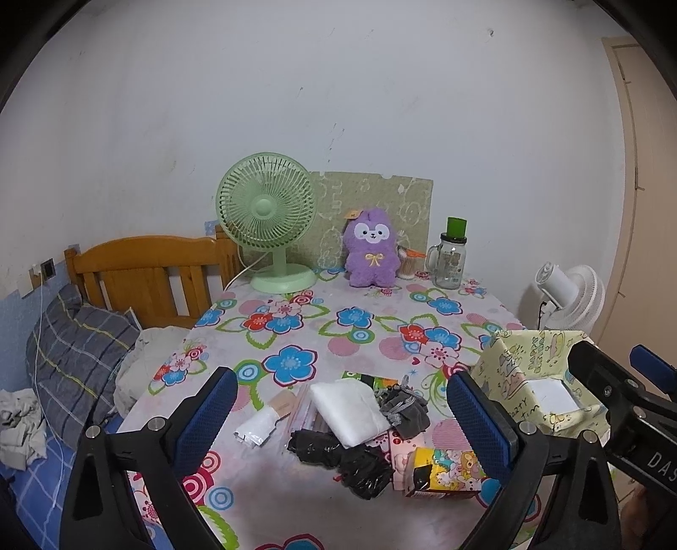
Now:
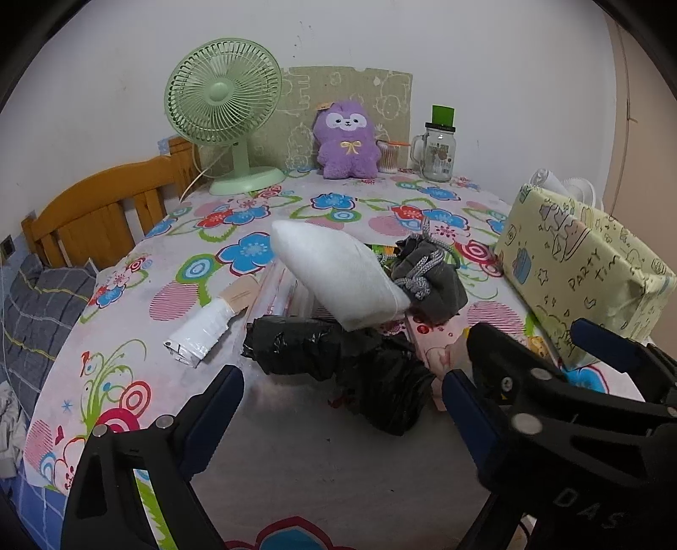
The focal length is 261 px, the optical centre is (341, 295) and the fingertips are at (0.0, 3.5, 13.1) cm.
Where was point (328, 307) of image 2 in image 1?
[336, 435]
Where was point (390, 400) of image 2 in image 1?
[365, 483]
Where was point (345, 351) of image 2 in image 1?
[343, 458]
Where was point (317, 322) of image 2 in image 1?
[331, 439]
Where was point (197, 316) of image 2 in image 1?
[255, 417]
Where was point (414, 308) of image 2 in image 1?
[393, 428]
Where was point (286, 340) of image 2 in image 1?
[314, 448]
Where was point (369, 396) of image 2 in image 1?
[353, 479]
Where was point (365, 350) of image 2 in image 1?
[353, 459]
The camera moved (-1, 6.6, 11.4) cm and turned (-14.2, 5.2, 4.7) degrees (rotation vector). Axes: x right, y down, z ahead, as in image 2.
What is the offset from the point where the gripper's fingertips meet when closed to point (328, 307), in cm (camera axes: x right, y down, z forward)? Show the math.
Same point in image 1: (336, 435)
Lens distortion: too large to triangulate
Depth ≈ 11.8 cm
Right of the camera = (x - centre x) * depth / focal length = (328 - 341) * 11.8 / 261 = -0.6 cm
Down from the camera = (y - centre y) * depth / focal length = (307 - 295) * 11.8 / 261 = 0.5 cm
From the fingertips = (right, down, depth) - fingertips = (-0.6, 0.5, 11.8) - (0.0, 3.5, 13.1) = (-0.6, -3.0, -1.3) cm
Between the fingers? no
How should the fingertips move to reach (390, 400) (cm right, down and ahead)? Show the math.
Same point in image 1: (365, 483)
Lens distortion: too large to triangulate
Depth ≈ 11.7 cm
Right of the camera ≈ 2.4 cm
Down from the camera ≈ 5.0 cm
From the fingertips = (right, down, depth) - fingertips = (2.4, 5.0, 11.7) - (0.0, 3.5, 13.1) = (2.4, 1.5, -1.4) cm
Between the fingers? maybe
